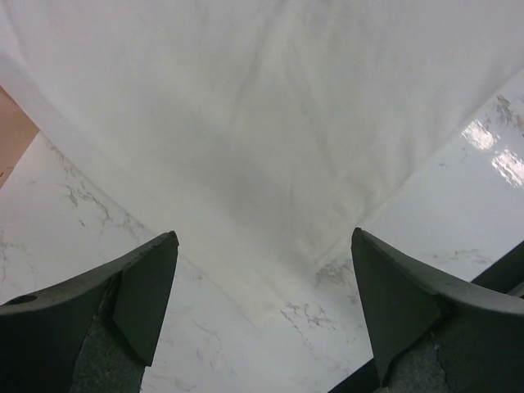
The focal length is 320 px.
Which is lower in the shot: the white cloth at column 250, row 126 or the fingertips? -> the fingertips
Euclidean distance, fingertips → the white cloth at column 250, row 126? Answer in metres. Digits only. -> 0.113
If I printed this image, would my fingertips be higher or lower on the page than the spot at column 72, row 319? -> higher
